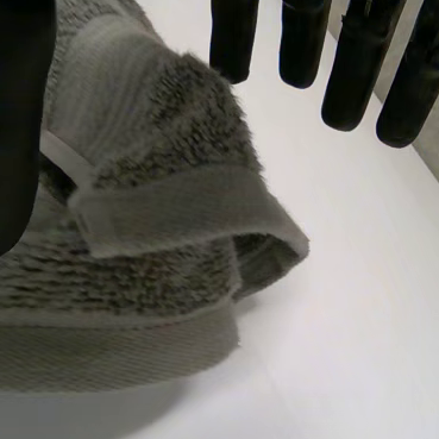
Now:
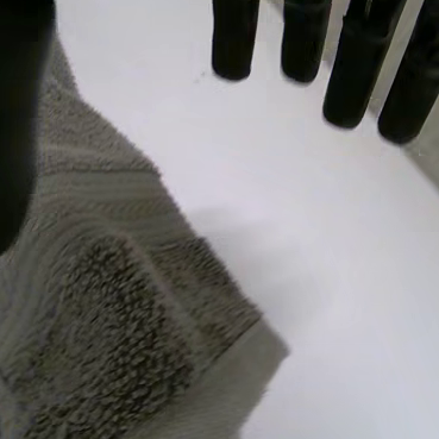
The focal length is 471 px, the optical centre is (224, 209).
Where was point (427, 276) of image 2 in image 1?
[422, 245]
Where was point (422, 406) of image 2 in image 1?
[411, 347]
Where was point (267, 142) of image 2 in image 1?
[290, 101]
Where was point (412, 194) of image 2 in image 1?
[413, 176]
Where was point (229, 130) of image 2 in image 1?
[258, 83]
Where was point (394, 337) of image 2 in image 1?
[390, 286]
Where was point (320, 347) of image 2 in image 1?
[327, 279]
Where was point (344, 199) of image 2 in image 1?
[354, 164]
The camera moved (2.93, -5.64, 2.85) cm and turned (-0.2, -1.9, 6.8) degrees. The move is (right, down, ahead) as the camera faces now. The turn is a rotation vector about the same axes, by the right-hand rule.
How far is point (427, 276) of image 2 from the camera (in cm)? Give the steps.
Match in image 1: (422, 245)
Lens distortion: small
Without the rotation = (422, 245) rotated by (0.2, 1.9, -6.8) degrees = (443, 219)
Parallax in y = 219 - 276 = -57 px
Pixels from centre = 219 - 209 = 10 px
Depth = (focal length * move down - pixels from centre * move ahead) / parallax = (471 * (-5.64) - 10 * 2.85) / (-57) = (-2656.44 - 28.5) / (-57) = -2684.94 / (-57) = 47.1 cm
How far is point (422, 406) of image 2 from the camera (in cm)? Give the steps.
Match in image 1: (411, 347)
Lens distortion: small
Without the rotation = (411, 347) rotated by (0.2, 1.9, -6.8) degrees = (444, 323)
Parallax in y = 323 - 406 = -83 px
Pixels from centre = 323 - 209 = 114 px
Depth = (focal length * move down - pixels from centre * move ahead) / parallax = (471 * (-5.64) - 114 * 2.85) / (-83) = (-2656.44 - 324.9) / (-83) = -2981.34 / (-83) = 35.9 cm
